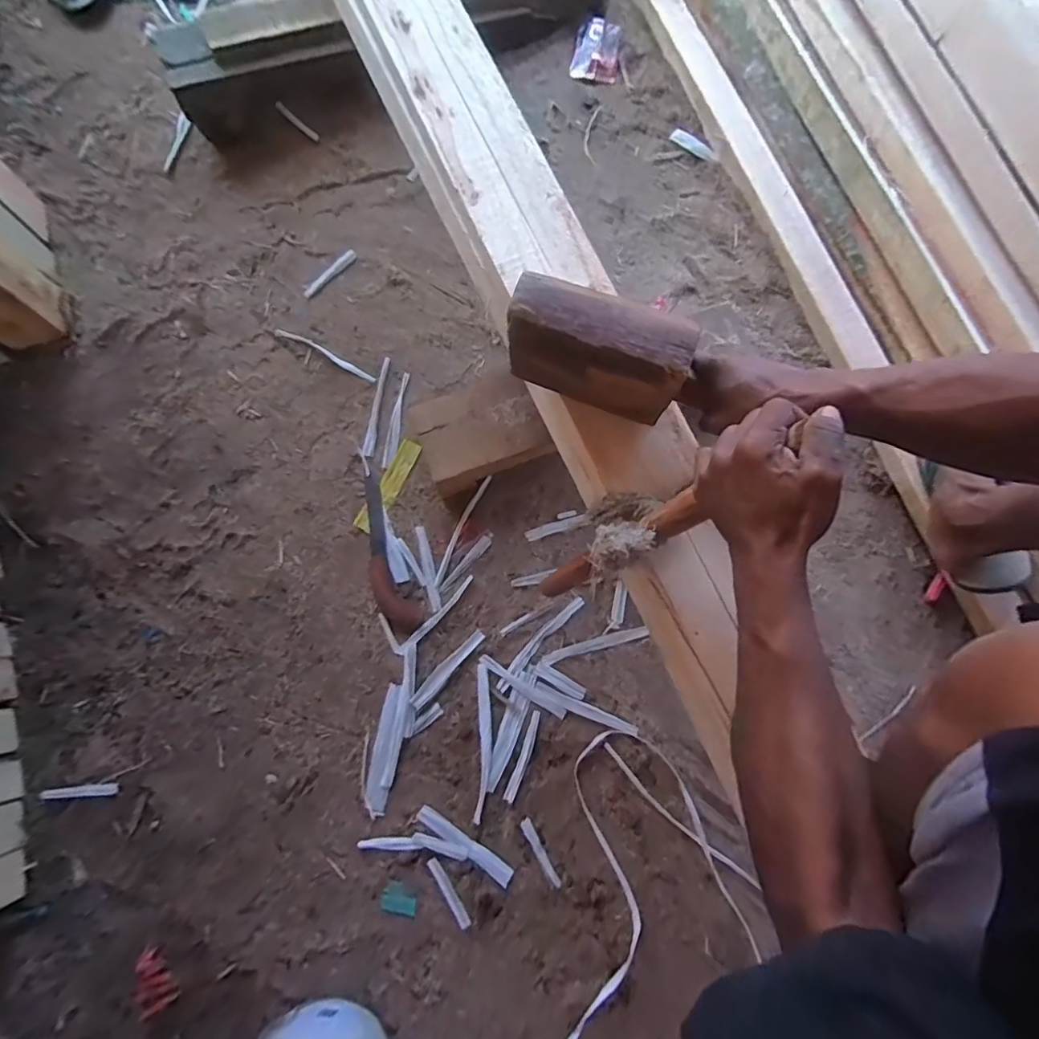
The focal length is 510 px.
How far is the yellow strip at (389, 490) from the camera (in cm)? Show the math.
Opposite edges: (416, 442), (362, 532)
Real size ~ 16.8 cm
Size in pixels = sqrt((416 - 362)**2 + (532 - 442)**2) = 105 px
Distance = focal length * real size / size in pixels = 510 * 16.8 / 105 = 81.6 cm
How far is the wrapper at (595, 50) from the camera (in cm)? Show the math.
Opposite edges: (594, 16), (594, 83)
Real size ~ 13.0 cm
Size in pixels = 83 - 16 = 67 px
Distance = focal length * real size / size in pixels = 510 * 13.0 / 67 = 99.0 cm
